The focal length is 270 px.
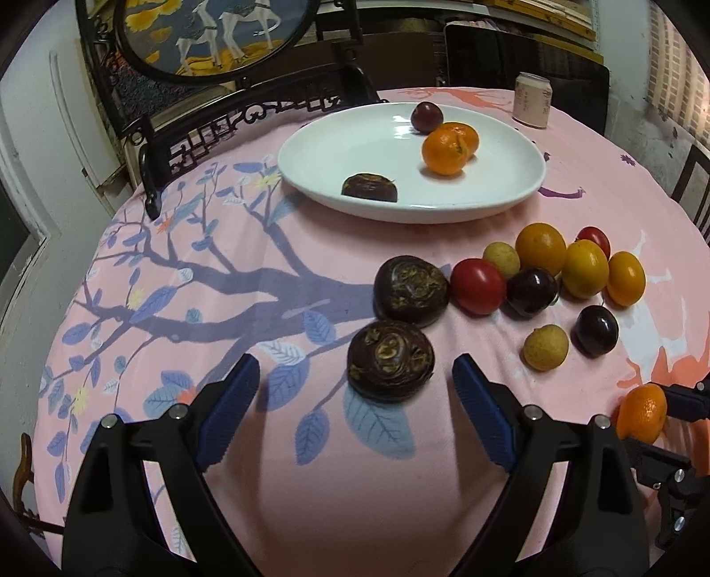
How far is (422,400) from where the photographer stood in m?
0.12

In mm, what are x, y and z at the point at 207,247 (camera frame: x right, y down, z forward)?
(-131, -30, 216)

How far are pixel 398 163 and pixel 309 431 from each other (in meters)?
0.24

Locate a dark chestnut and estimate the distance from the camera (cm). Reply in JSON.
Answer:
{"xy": [391, 361], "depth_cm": 11.5}

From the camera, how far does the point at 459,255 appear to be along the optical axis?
0.560 feet

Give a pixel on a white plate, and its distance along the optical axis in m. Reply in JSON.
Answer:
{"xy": [337, 155], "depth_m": 0.272}

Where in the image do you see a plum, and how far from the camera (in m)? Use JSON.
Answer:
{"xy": [426, 116], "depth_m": 0.269}

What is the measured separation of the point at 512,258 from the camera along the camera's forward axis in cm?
14.1

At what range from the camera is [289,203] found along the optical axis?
0.22 meters

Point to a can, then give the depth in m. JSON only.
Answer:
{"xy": [533, 105], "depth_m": 0.294}

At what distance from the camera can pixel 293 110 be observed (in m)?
0.39

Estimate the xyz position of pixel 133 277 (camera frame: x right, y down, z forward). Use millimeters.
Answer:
(-229, -4, 214)

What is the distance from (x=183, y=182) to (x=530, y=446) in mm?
446

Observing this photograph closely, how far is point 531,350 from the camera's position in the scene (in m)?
0.11

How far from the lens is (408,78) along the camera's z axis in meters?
0.87

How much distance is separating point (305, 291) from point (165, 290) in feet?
0.43

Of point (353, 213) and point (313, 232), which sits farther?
point (313, 232)

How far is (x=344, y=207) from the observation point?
174 millimetres

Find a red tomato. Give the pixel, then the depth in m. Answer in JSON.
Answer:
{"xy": [478, 286], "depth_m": 0.131}

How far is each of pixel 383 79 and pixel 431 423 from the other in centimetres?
116.5

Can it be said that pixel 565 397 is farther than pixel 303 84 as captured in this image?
No

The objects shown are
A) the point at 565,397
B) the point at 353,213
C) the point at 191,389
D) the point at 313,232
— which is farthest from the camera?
the point at 313,232
